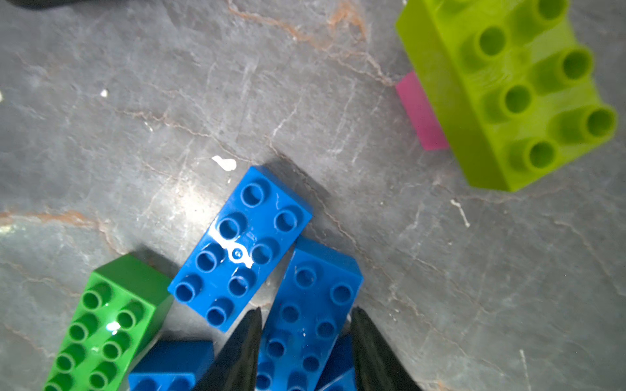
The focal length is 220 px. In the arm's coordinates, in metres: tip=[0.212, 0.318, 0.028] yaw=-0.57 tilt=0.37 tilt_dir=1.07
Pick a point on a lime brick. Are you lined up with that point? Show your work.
Lime brick: pixel (508, 94)
Spot straight below the gripper: (309, 320)
Gap right in the image ~ 0.058 m
Gap up in the image ~ 0.081 m
Image right, in the arm's axes = (cos(yaw), sin(yaw)) = (cos(-0.57), sin(-0.57)) = (0.842, -0.540)
Image up, in the arm's axes = (-sin(yaw), cos(yaw)) = (0.540, 0.842)
Move = gap right * image right + gap up * image up = 0.058 * (0.842, -0.540) + 0.081 * (0.540, 0.842) = (0.093, 0.037) m
Goal = tip + move = (0.212, 0.318) + (0.093, 0.037) = (0.305, 0.355) m
Distance to move = sqrt(0.093**2 + 0.037**2) = 0.100 m
Lined up (within 0.02 m)? 0.100 >= 0.02, so no
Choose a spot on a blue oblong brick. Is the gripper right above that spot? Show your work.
Blue oblong brick: pixel (315, 270)
Spot straight below the gripper: (309, 320)
Gap right in the image ~ 0.002 m
Gap up in the image ~ 0.023 m
Image right, in the arm's axes = (cos(yaw), sin(yaw)) = (cos(-0.57), sin(-0.57)) = (0.842, -0.540)
Image up, in the arm's axes = (-sin(yaw), cos(yaw)) = (0.540, 0.842)
Move = gap right * image right + gap up * image up = 0.002 * (0.842, -0.540) + 0.023 * (0.540, 0.842) = (0.014, 0.018) m
Goal = tip + move = (0.212, 0.318) + (0.014, 0.018) = (0.226, 0.336) m
Distance to move = sqrt(0.014**2 + 0.018**2) = 0.023 m
Lined up (within 0.02 m)? 0.023 >= 0.02, so no
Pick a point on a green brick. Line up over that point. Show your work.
Green brick: pixel (101, 322)
Spot straight below the gripper: (309, 320)
Gap right in the image ~ -0.092 m
Gap up in the image ~ -0.002 m
Image right, in the arm's axes = (cos(yaw), sin(yaw)) = (cos(-0.57), sin(-0.57)) = (0.842, -0.540)
Image up, in the arm's axes = (-sin(yaw), cos(yaw)) = (0.540, 0.842)
Move = gap right * image right + gap up * image up = -0.092 * (0.842, -0.540) + (-0.002) * (0.540, 0.842) = (-0.079, 0.048) m
Goal = tip + move = (0.212, 0.318) + (-0.079, 0.048) = (0.133, 0.366) m
Distance to move = sqrt((-0.079)**2 + 0.048**2) = 0.092 m
Lined up to begin with (within 0.02 m)? 0.092 >= 0.02, so no
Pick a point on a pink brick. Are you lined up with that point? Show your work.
Pink brick: pixel (422, 112)
Spot straight below the gripper: (309, 320)
Gap right in the image ~ 0.046 m
Gap up in the image ~ 0.083 m
Image right, in the arm's axes = (cos(yaw), sin(yaw)) = (cos(-0.57), sin(-0.57)) = (0.842, -0.540)
Image up, in the arm's axes = (-sin(yaw), cos(yaw)) = (0.540, 0.842)
Move = gap right * image right + gap up * image up = 0.046 * (0.842, -0.540) + 0.083 * (0.540, 0.842) = (0.084, 0.045) m
Goal = tip + move = (0.212, 0.318) + (0.084, 0.045) = (0.296, 0.363) m
Distance to move = sqrt(0.084**2 + 0.045**2) = 0.095 m
Lined up (within 0.02 m)? 0.095 >= 0.02, so no
